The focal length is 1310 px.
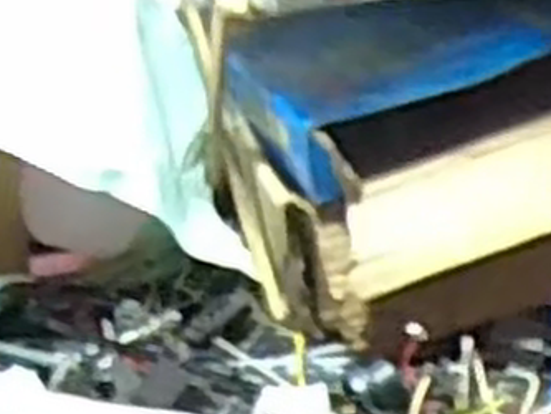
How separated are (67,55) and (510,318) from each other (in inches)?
12.98

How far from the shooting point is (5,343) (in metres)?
0.800

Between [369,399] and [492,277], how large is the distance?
4.41 inches

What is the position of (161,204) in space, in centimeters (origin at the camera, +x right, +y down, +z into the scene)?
(-7.0, -0.2, 79.6)

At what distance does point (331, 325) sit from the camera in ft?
2.334

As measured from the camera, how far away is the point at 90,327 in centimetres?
80.4

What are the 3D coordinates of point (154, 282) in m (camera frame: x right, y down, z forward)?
(-0.076, 0.047, 0.824)

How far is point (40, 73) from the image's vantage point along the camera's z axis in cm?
81.1

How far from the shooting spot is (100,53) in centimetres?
84.9

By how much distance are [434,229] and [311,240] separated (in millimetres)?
67

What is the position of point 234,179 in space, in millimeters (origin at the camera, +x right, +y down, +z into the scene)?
(-27, -18, 863)

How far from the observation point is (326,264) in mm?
697

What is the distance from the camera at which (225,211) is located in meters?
0.889

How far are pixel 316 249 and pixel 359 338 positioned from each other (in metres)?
0.053

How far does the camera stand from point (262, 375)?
71.4 cm

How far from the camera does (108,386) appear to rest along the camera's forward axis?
29.36 inches
